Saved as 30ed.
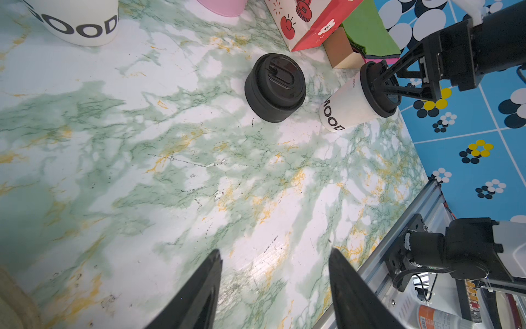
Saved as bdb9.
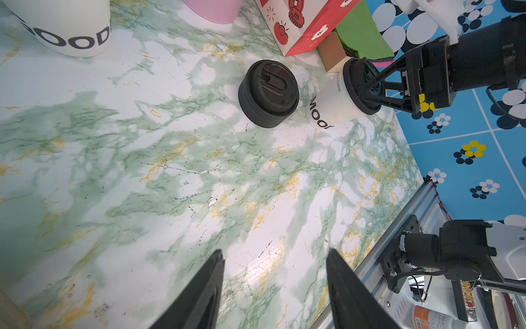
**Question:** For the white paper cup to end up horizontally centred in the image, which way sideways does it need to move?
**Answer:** Right

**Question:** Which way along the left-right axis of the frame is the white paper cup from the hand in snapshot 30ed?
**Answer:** Left

